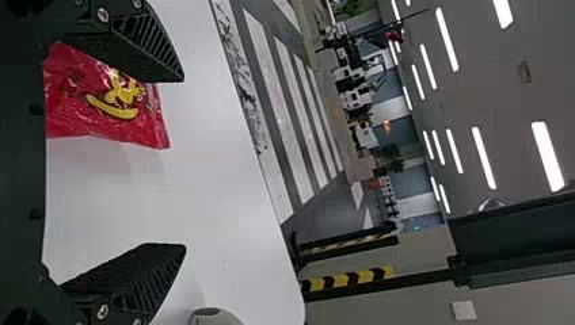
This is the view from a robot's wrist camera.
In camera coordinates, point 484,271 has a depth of 1215 millimeters.
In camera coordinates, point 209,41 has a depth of 559 millimeters.
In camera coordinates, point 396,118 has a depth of 13641 millimeters.
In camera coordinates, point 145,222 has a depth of 310 millimeters.
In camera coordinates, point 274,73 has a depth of 3595 millimeters.
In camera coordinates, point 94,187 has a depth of 269 millimeters.
